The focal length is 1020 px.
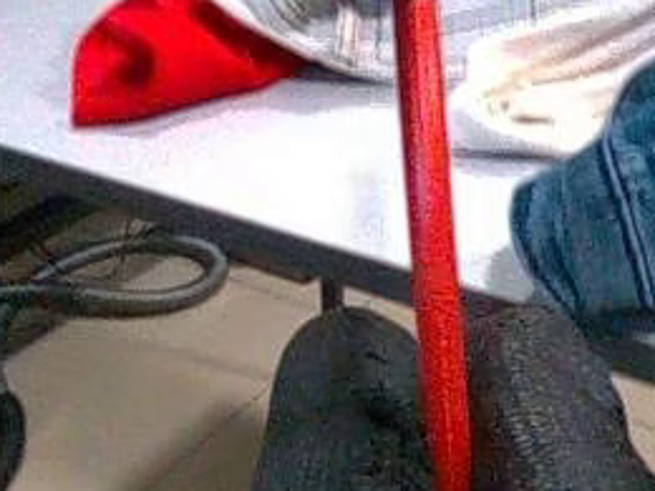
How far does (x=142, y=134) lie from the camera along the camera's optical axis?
460mm

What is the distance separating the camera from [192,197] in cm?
40.4

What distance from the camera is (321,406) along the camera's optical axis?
0.074 m

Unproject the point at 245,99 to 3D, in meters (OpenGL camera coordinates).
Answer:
(-0.038, 0.068, -0.481)

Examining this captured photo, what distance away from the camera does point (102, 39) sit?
498 mm

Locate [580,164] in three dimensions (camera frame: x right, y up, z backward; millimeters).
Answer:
(73, 23, -290)

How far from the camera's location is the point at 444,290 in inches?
2.70

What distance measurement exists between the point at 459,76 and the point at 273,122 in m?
0.086

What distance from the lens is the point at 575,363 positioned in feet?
0.250

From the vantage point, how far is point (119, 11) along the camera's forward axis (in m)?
0.493

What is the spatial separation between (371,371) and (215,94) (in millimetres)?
413

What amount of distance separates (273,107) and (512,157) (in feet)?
0.401

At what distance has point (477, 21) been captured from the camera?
0.477 metres

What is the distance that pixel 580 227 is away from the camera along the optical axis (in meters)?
0.283

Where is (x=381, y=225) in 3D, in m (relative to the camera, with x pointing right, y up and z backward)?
(0.020, 0.007, -0.366)
